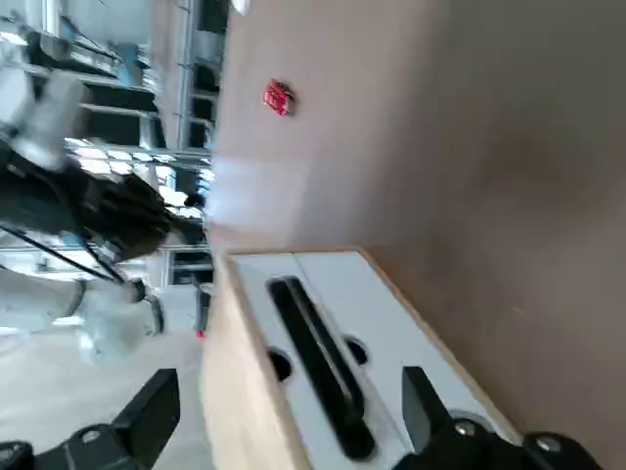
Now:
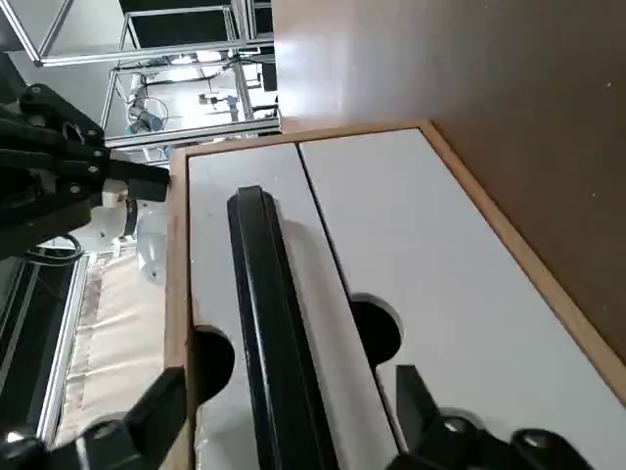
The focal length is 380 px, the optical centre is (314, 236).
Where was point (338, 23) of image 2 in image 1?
[294, 173]
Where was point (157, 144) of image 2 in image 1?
hidden
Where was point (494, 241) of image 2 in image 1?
[405, 313]
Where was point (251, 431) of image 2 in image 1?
[311, 392]
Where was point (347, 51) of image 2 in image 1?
[300, 193]
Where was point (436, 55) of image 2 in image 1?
[370, 214]
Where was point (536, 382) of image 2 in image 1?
[430, 373]
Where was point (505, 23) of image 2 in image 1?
[407, 210]
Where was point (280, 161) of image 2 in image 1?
[286, 263]
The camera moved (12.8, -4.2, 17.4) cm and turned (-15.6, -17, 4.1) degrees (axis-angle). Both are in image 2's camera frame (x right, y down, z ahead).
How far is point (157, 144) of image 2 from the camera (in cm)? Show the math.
In image 1: hidden, so can't triangulate
Estimated depth ≈ 137.0 cm
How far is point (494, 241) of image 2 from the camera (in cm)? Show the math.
In image 1: (405, 313)
Lens distortion: small
Without the rotation = (405, 313) rotated by (15.6, 17, -4.1) degrees = (538, 199)
Disparity in x = 538 - 494 = 44 px
Pixels from centre = 538 - 314 = 224 px
Depth = (focal length × move right - pixels from centre × move ahead) / disparity = (380 × 12.8 - 224 × 17.4) / 44 = (4864 - 3897.6) / 44 = 966.4 / 44 = 22.0 cm
